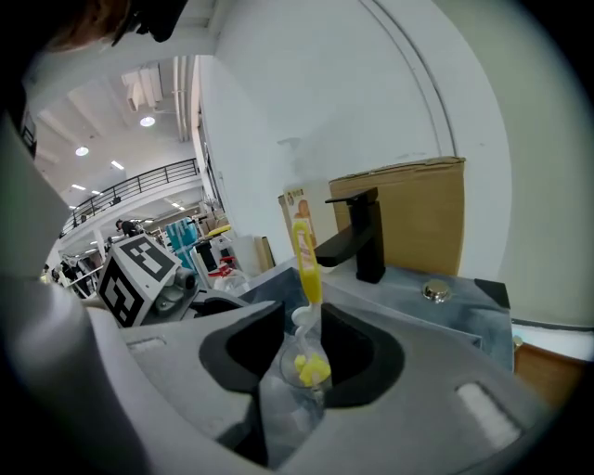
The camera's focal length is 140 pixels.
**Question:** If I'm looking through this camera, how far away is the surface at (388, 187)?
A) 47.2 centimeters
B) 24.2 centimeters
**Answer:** B) 24.2 centimeters

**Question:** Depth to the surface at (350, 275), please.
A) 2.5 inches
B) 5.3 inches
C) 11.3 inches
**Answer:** C) 11.3 inches

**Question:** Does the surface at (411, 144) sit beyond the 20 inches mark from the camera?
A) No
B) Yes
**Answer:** A) No

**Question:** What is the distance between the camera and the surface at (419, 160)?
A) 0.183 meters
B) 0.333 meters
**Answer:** A) 0.183 meters

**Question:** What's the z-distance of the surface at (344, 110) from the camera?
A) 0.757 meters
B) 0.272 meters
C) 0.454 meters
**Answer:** B) 0.272 meters

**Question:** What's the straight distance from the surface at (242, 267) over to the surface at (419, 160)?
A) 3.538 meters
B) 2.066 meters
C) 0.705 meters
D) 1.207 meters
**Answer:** D) 1.207 meters

